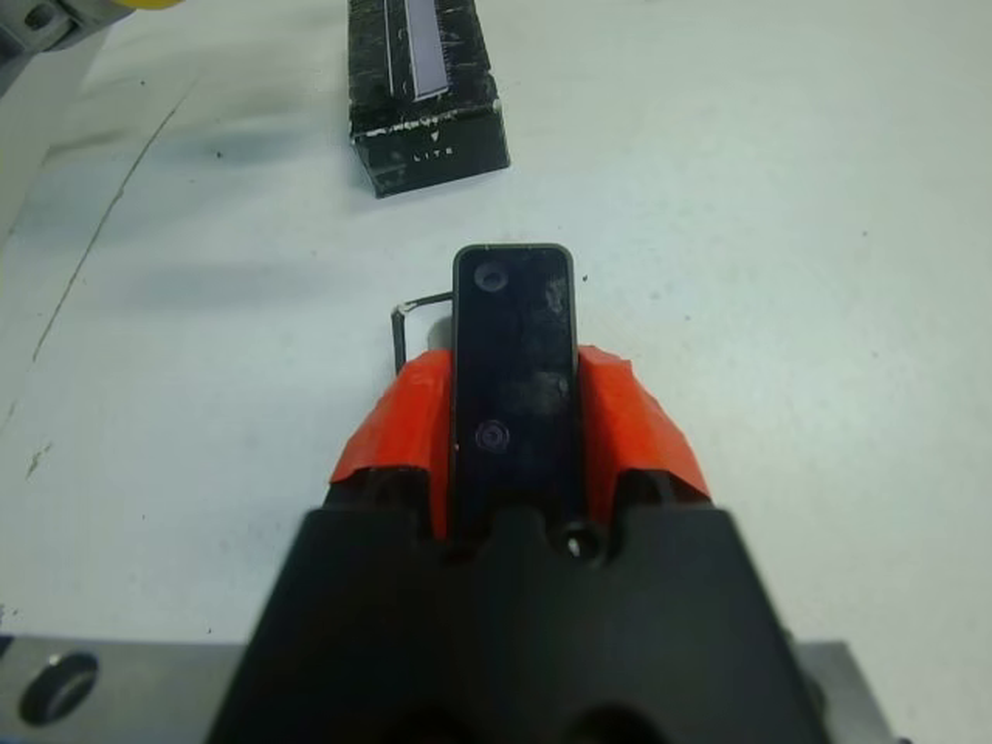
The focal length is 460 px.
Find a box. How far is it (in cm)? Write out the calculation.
Pixel: (422, 89)
Opposite edges: (351, 101), (492, 78)
Size in pixels = √((492 − 351)² + (101 − 78)²) = 143 px
Physical size ≈ 5.1 cm
Distance from the camera = focal length × physical size ÷ size in pixels = 460 × 5.1 ÷ 143 = 16.4 cm
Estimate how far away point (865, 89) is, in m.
0.163
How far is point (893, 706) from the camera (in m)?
0.096
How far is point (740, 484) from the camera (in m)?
0.119
